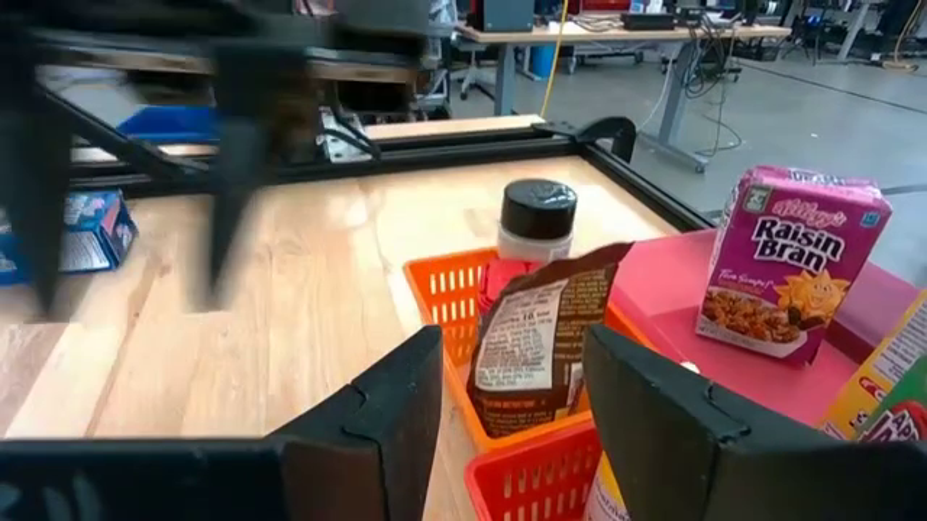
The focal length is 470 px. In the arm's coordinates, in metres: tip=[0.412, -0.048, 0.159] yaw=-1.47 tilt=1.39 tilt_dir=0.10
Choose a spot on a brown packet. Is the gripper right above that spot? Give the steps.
Brown packet: pixel (539, 348)
Going straight down, the gripper lands: below the picture
Offset right in the picture ≈ 0.026 m
Offset up in the picture ≈ 0.092 m
Picture right, in the arm's axes = (cos(yaw), sin(yaw)) = (cos(-1.47), sin(-1.47)) = (0.101, -0.995)
Picture up, in the arm's axes = (-sin(yaw), cos(yaw)) = (0.995, 0.101)
Move = offset right * picture right + offset up * picture up = 0.026 * (0.101, -0.995) + 0.092 * (0.995, 0.101) = (0.094, -0.017) m
New position = tip + move = (0.412, -0.048) + (0.094, -0.017) = (0.506, -0.065) m
Distance to move = sqrt(0.094^2 + (-0.017)^2) = 0.096 m
Lined up (within 0.02 m)? 0.096 >= 0.02, so no
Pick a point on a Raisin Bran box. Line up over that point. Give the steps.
Raisin Bran box: pixel (790, 261)
Going straight down, the gripper lands: below the picture
Offset right in the picture ≈ 0.191 m
Offset up in the picture ≈ 0.163 m
Picture right, in the arm's axes = (cos(yaw), sin(yaw)) = (cos(-1.47), sin(-1.47)) = (0.101, -0.995)
Picture up, in the arm's axes = (-sin(yaw), cos(yaw)) = (0.995, 0.101)
Move = offset right * picture right + offset up * picture up = 0.191 * (0.101, -0.995) + 0.163 * (0.995, 0.101) = (0.181, -0.174) m
New position = tip + move = (0.412, -0.048) + (0.181, -0.174) = (0.593, -0.222) m
Distance to move = sqrt(0.181^2 + (-0.174)^2) = 0.251 m
Lined up to begin with (within 0.02 m)? 0.251 >= 0.02, so no
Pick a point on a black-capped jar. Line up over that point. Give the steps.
Black-capped jar: pixel (536, 217)
Going straight down, the gripper lands: below the picture
Offset right in the picture ≈ 0.030 m
Offset up in the picture ≈ 0.159 m
Picture right, in the arm's axes = (cos(yaw), sin(yaw)) = (cos(-1.47), sin(-1.47)) = (0.101, -0.995)
Picture up, in the arm's axes = (-sin(yaw), cos(yaw)) = (0.995, 0.101)
Move = offset right * picture right + offset up * picture up = 0.030 * (0.101, -0.995) + 0.159 * (0.995, 0.101) = (0.161, -0.014) m
New position = tip + move = (0.412, -0.048) + (0.161, -0.014) = (0.573, -0.062) m
Distance to move = sqrt(0.161^2 + (-0.014)^2) = 0.162 m
Lined up to begin with (within 0.02 m)? 0.162 >= 0.02, so no
